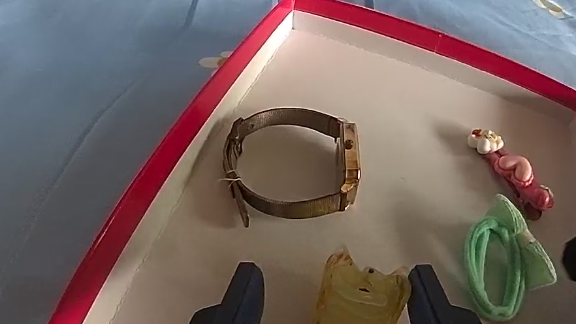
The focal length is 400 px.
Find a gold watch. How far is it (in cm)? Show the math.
Location: (347, 157)
Endpoints: (224, 173), (359, 153)
Span in the image = √((359 - 224)² + (173 - 153)²) = 136 px
Physical span ≈ 5.6 cm
Depth = focal length × physical span / span in the image = 400 × 5.6 / 136 = 16.5 cm
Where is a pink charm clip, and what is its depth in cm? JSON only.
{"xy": [514, 168], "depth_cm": 19.4}
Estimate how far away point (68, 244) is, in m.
0.139
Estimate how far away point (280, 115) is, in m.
0.189
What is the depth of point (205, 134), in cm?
17.3
